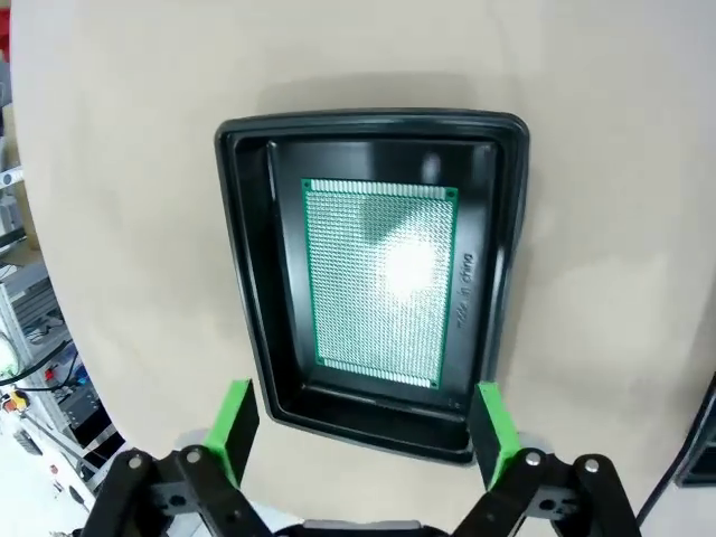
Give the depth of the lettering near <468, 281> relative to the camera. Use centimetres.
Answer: Approximately 19.6 cm.
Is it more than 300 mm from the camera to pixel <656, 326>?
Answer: Nope.
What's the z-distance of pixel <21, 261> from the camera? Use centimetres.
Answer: Approximately 111.4 cm.
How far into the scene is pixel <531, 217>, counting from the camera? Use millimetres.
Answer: Approximately 173 mm.
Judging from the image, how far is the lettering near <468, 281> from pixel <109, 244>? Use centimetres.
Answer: Approximately 27.6 cm.
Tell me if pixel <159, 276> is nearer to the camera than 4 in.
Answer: Nope.
